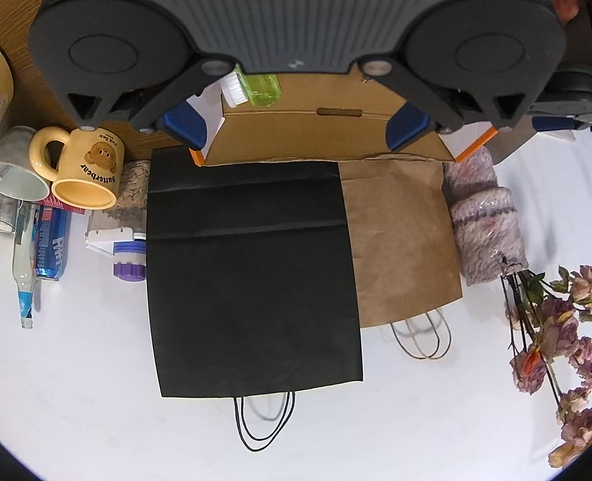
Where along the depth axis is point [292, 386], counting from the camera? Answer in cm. 27.8
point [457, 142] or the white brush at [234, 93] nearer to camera white brush at [234, 93]
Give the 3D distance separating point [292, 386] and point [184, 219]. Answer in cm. 24.1
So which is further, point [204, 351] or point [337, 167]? point [337, 167]
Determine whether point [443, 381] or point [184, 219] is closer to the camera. point [184, 219]
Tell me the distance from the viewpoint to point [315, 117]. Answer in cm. 31.5
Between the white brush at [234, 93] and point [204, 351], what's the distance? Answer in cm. 27.5
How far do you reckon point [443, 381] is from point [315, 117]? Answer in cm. 49.1
